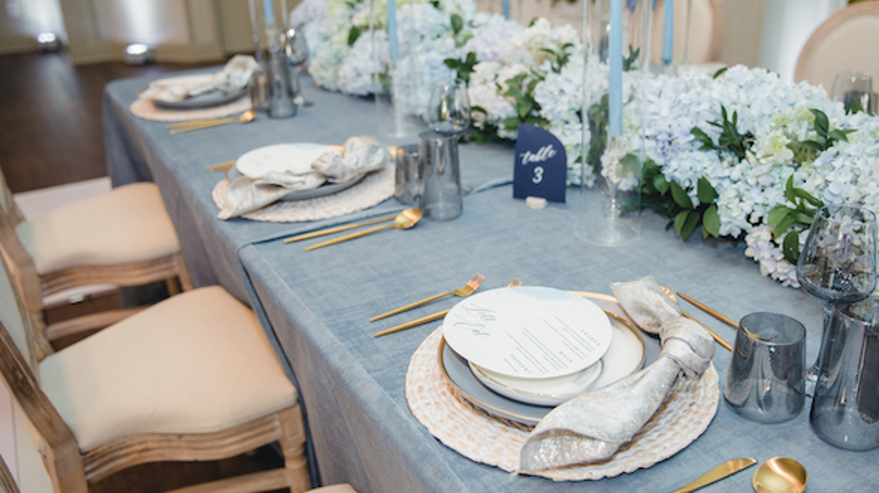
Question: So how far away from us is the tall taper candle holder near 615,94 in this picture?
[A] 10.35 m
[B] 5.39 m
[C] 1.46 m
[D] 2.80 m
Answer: C

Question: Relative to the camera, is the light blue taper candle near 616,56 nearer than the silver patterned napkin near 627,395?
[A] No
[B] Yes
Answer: A

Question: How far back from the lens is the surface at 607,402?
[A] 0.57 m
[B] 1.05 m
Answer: B

